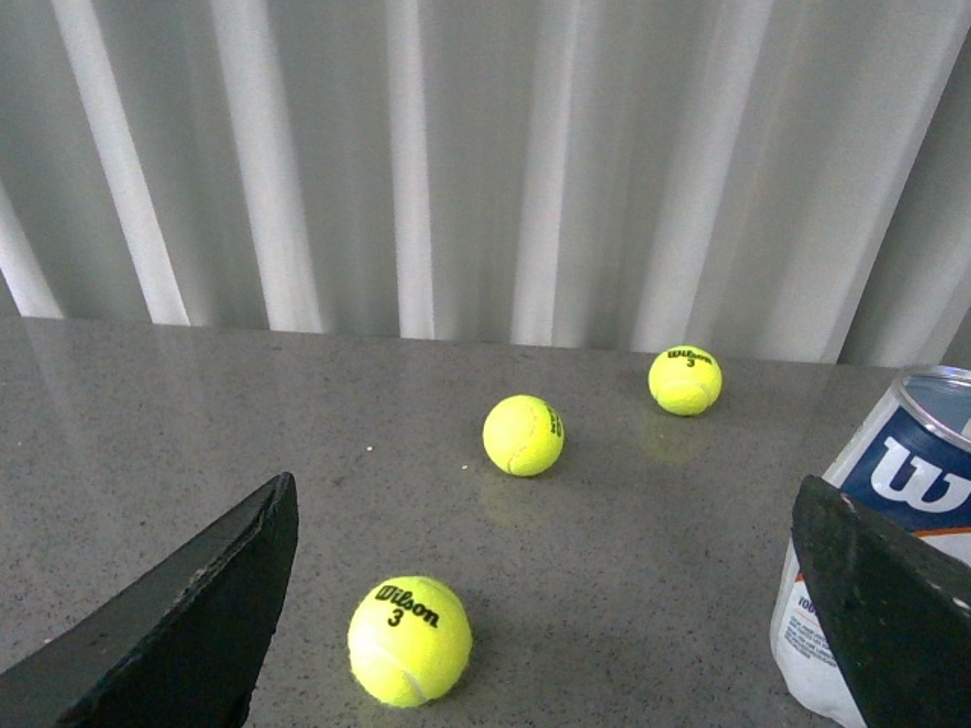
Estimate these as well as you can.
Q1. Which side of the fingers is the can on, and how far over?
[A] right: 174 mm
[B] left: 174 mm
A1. A

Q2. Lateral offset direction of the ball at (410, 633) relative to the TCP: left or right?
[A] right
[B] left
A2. B

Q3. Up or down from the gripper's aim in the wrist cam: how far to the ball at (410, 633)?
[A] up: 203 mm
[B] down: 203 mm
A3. B

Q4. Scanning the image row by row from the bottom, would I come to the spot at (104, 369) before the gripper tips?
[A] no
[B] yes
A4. A

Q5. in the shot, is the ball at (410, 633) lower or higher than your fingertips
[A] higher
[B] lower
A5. B

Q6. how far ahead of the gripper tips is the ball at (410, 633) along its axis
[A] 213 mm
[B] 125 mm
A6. B

